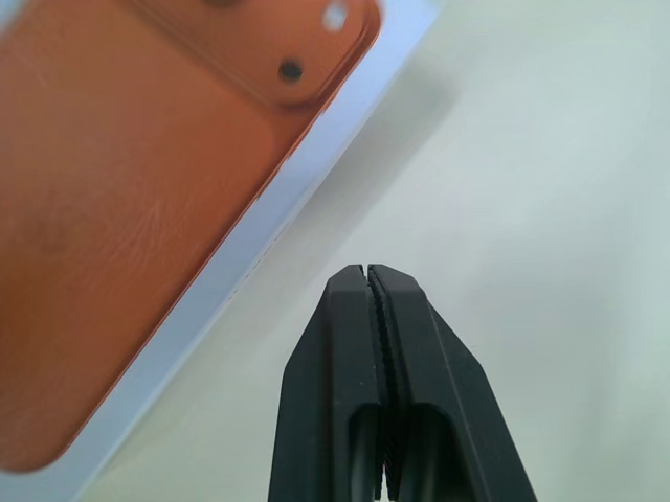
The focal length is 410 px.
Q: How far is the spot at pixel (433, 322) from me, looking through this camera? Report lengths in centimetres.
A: I'd say 7 centimetres.
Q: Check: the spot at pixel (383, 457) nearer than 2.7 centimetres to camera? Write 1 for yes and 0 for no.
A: 0
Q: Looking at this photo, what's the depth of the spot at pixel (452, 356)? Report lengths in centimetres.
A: About 7 centimetres from the camera.
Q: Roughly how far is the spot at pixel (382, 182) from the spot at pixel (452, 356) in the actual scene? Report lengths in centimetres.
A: About 11 centimetres, straight-line.
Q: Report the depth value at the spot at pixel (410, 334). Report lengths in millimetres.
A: It's 67 millimetres away.
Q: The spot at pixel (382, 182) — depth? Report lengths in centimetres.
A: The depth is 16 centimetres.
